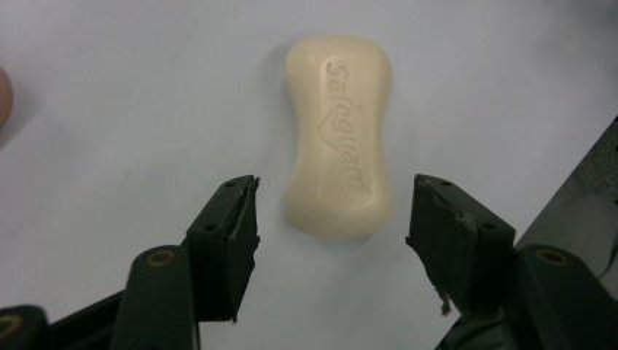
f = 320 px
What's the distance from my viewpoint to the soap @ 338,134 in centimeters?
13.8 cm

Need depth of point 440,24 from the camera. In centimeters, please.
18.2 cm

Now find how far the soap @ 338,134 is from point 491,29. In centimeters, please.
12.8 cm

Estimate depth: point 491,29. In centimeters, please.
18.7 cm

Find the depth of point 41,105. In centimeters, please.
14.6 cm

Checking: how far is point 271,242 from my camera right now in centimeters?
16.2 cm

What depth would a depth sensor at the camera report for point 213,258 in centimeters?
7.0 cm

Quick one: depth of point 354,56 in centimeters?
14.1 cm

